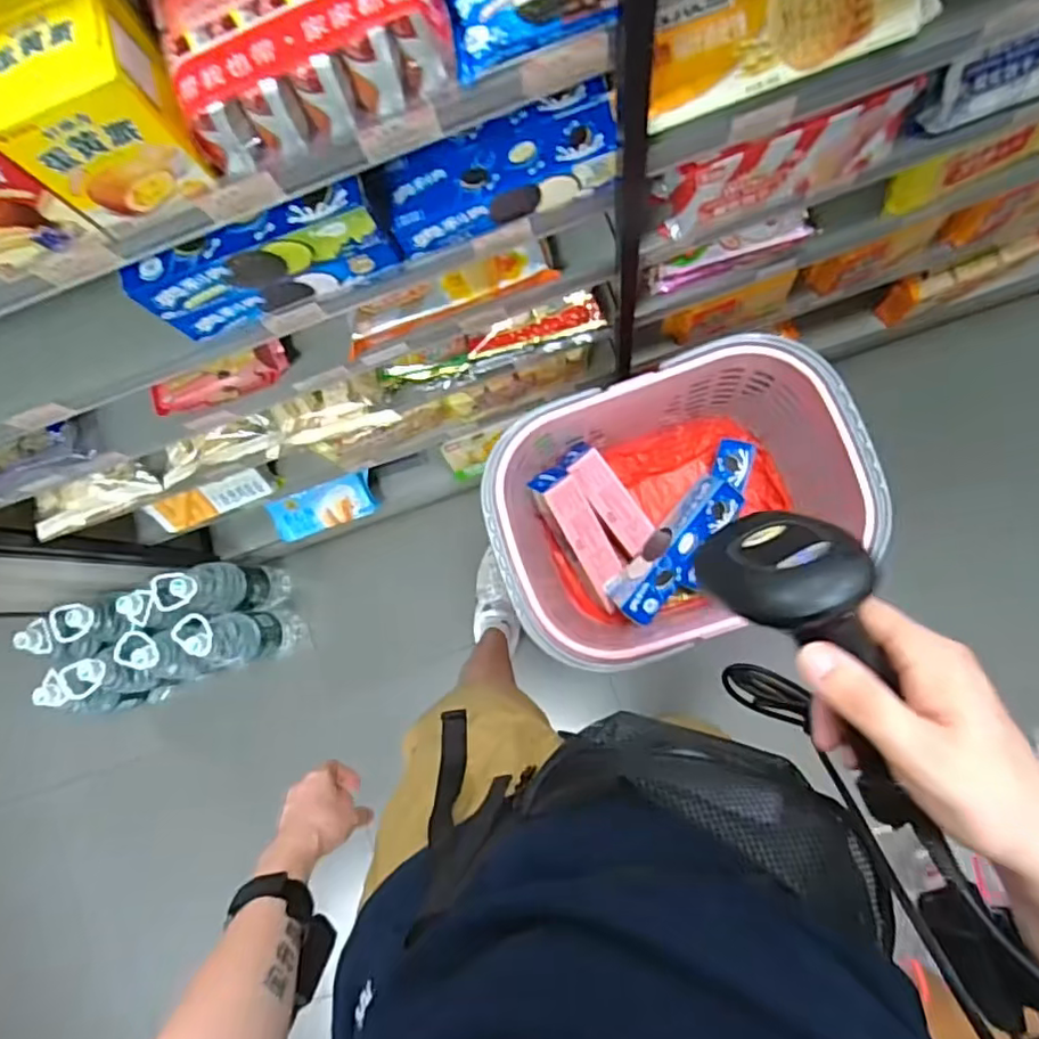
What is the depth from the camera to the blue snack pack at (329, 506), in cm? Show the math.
Edge pixels: (272, 526), (373, 491)
Physical size parallel to the image plane ~ 20.9 cm
Size in the image = sqrt((373 - 272)**2 + (526 - 491)**2) = 107 px
Focal length ~ 690 px
Distance = focal length * physical size / size in the image = 690 * 20.9 / 107 = 134.8 cm
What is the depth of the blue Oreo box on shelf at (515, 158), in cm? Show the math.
Edge pixels: (389, 217), (616, 126)
Physical size parallel to the image plane ~ 21.4 cm
Size in the image = sqrt((616 - 389)**2 + (217 - 126)**2) = 245 px
Distance = focal length * physical size / size in the image = 690 * 21.4 / 245 = 60.3 cm
